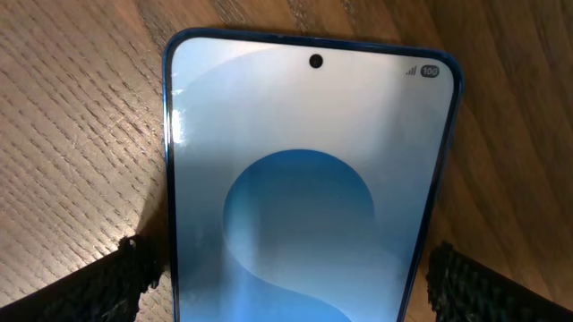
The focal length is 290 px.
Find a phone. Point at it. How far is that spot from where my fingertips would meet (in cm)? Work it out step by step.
Where the fingertips would meet: pixel (285, 264), depth: about 9.5 cm
Phone: pixel (309, 119), depth: about 8.0 cm
Ahead = object depth - fingertip depth = 8.0 - 9.5 = -1.5 cm
Right of the fingertips: about 0.7 cm
Down from the fingertips: about -4.5 cm
Distance = sqrt(ahead^2 + right^2 + down^2) = sqrt((-1.5)^2 + 0.7^2 + (-4.5)^2) = 4.8 cm
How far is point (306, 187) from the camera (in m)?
0.085
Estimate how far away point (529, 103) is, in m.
0.083
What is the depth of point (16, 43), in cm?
7.5
